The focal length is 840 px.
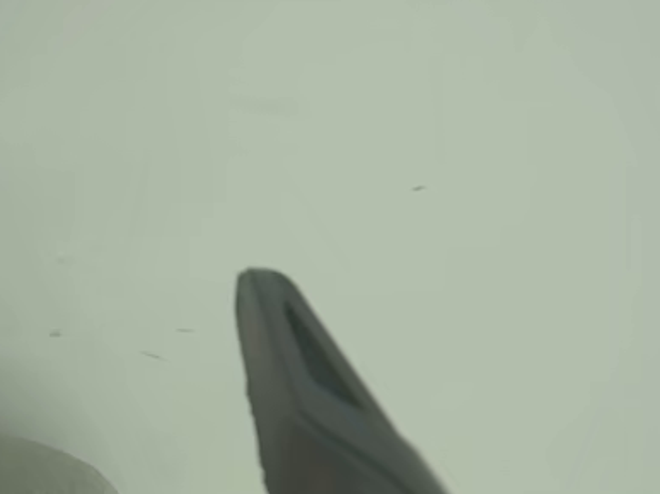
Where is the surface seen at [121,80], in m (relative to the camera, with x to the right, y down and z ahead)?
(-0.155, -0.130, 0.624)

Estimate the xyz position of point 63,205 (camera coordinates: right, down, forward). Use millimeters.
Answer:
(-218, -37, 670)

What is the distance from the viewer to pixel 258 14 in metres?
0.617

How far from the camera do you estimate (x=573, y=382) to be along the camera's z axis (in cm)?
85.1

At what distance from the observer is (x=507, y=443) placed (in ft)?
2.901

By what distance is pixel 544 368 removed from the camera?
0.839m

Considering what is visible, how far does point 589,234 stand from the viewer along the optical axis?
0.765 meters

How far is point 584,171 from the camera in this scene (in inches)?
28.76

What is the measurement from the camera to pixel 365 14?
0.632 meters

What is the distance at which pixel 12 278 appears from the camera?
699 millimetres

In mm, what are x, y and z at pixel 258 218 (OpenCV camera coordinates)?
(-58, -24, 708)

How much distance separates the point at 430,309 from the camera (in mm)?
784

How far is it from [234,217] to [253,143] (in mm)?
69

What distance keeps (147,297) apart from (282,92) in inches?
8.70

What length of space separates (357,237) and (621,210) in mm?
206
